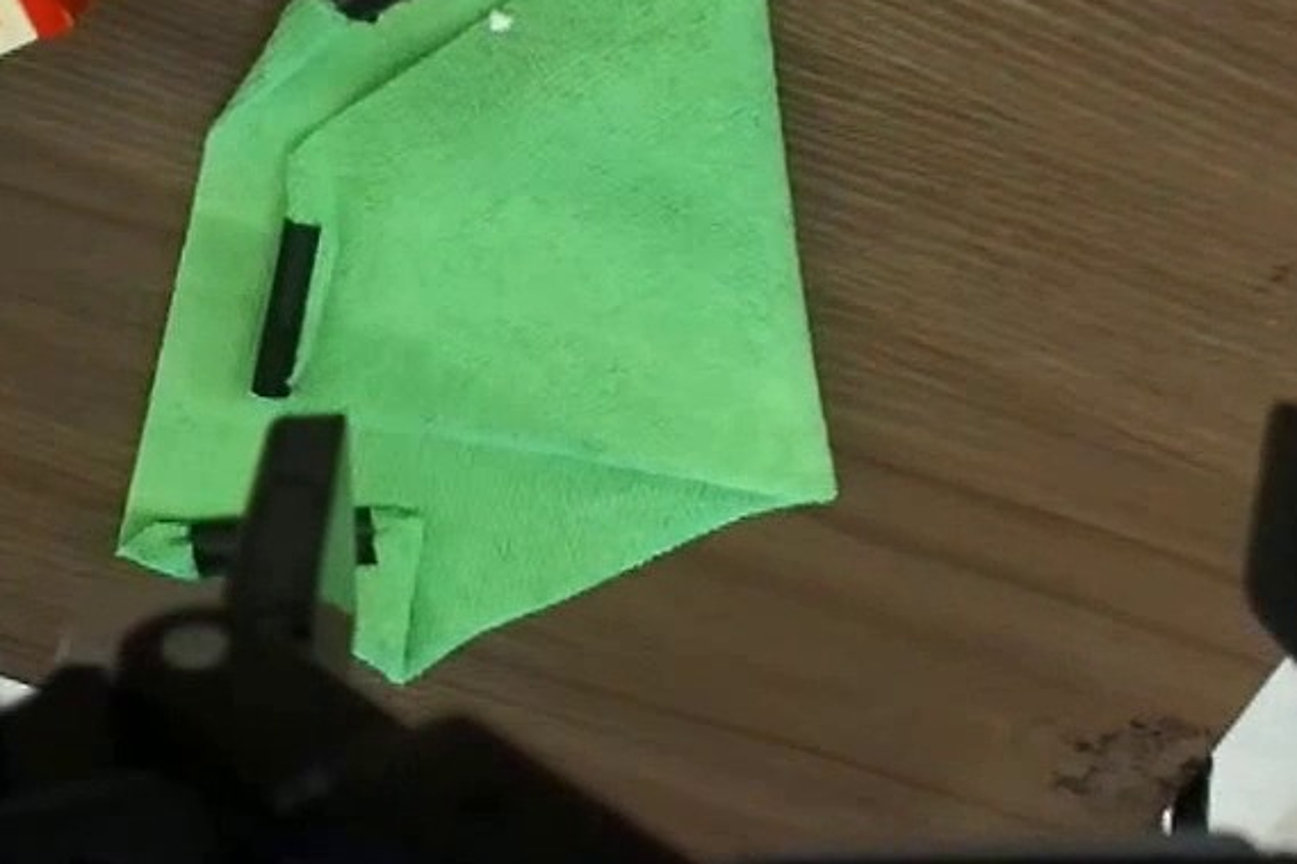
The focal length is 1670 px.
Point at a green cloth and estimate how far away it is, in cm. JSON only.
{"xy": [523, 135], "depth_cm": 41.1}
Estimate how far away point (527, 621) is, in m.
0.488
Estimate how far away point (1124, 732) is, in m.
0.496
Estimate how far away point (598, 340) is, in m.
0.435
